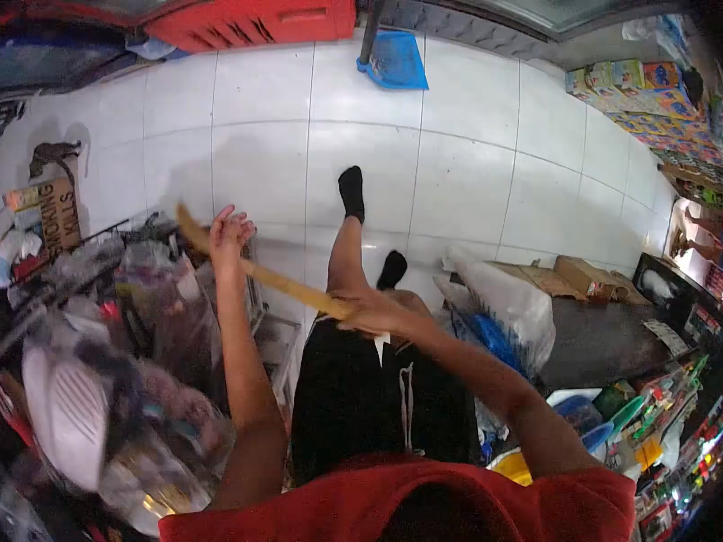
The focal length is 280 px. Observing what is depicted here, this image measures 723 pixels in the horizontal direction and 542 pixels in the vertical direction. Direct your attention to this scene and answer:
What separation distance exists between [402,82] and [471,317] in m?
0.800

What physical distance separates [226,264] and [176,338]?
7.70 inches

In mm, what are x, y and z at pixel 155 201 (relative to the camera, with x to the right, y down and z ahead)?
(-907, -311, 951)

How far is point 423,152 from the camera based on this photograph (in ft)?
3.040

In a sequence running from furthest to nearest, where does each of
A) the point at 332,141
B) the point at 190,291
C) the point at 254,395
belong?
the point at 332,141 > the point at 190,291 > the point at 254,395

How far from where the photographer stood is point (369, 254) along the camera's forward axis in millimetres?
1089

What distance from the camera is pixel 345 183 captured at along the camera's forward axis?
967 millimetres

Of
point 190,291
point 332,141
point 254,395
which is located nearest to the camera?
point 254,395

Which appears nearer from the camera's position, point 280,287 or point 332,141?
point 280,287

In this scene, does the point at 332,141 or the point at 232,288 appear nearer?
the point at 232,288

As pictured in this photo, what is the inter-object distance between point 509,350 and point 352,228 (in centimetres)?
56.5

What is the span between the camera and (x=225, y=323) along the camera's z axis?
0.362 metres

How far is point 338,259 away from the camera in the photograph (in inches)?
28.43

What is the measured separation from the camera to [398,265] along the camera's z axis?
111.2 cm

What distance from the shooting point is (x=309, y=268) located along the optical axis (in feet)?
3.721

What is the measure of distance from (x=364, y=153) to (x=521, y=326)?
73.3 centimetres

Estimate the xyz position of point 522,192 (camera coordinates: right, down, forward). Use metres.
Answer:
(0.684, -0.325, 0.996)

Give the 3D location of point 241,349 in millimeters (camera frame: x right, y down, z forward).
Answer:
(-170, 113, 360)

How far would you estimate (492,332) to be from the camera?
58.5 centimetres

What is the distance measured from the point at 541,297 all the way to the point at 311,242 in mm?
836

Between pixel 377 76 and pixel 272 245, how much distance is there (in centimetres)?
78.5

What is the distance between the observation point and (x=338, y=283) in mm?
680
